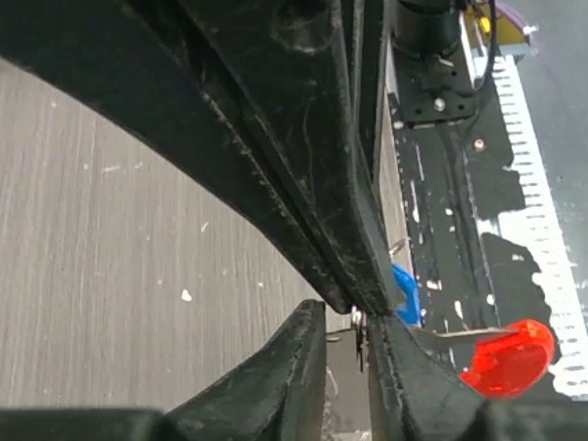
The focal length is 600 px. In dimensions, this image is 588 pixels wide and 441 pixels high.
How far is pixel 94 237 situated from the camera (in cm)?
55.0

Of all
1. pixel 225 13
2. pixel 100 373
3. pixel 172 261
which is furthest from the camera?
pixel 172 261

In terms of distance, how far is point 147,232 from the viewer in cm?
54.4

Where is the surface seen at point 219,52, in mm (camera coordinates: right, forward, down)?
(-9, 80, -22)

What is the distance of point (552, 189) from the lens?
0.506 meters

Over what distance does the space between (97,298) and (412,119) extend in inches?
12.56

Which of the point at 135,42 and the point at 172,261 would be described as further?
the point at 172,261

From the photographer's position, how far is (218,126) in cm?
9.2

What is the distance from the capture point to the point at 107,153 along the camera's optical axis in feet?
1.936

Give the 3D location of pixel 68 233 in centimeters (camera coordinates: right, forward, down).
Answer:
(-19.9, 55.5, 1.2)

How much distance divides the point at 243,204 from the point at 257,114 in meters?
0.021

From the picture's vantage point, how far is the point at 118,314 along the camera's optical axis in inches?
20.18

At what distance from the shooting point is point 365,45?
0.130 metres

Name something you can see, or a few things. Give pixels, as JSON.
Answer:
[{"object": "blue key", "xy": [411, 298]}]

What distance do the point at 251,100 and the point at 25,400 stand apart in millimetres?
480

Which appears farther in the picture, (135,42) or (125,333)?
(125,333)

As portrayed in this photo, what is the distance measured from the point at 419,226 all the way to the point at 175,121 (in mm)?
438

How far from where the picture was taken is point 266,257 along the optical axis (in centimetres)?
51.8
